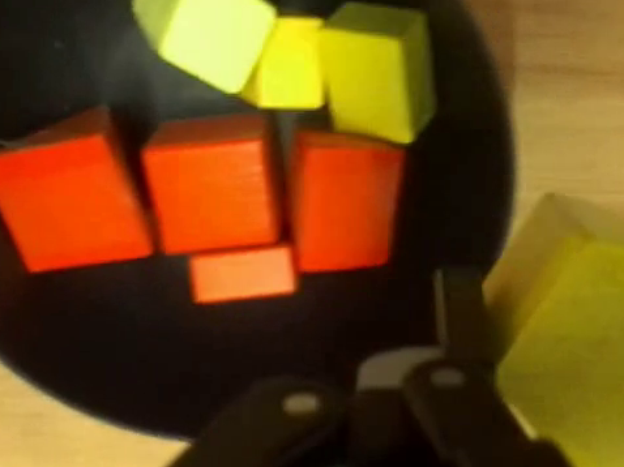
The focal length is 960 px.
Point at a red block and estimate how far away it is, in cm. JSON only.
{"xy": [60, 187], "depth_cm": 28.7}
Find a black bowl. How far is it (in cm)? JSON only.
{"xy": [26, 50], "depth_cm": 29.3}
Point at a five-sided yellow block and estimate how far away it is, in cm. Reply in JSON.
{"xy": [618, 308], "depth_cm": 14.2}
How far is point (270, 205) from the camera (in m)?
0.309
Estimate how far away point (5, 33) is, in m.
0.280
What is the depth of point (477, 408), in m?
0.117
